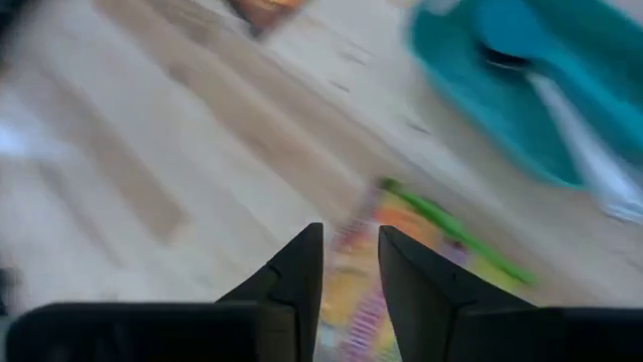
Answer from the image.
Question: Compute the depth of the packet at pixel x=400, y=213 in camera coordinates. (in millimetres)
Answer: around 219 millimetres

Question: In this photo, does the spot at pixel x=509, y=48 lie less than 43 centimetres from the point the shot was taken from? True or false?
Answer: true

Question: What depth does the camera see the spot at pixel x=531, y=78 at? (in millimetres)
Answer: around 218 millimetres

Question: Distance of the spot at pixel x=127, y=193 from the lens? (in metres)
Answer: around 0.346 metres

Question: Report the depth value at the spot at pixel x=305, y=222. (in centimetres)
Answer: around 27.6 centimetres

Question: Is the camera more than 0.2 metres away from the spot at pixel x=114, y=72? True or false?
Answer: true

